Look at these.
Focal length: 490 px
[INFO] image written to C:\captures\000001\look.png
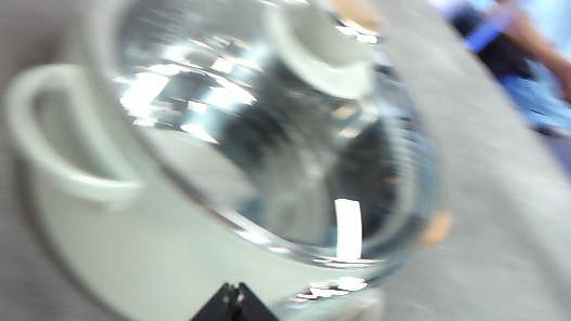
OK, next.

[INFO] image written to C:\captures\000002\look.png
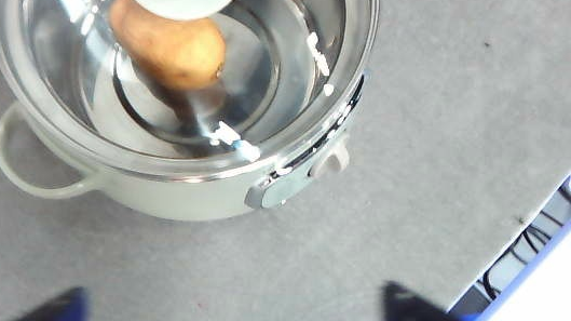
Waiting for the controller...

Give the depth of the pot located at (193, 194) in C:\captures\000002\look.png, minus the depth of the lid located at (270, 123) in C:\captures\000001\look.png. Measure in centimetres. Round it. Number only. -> -10
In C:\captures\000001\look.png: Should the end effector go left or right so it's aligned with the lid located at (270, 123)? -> right
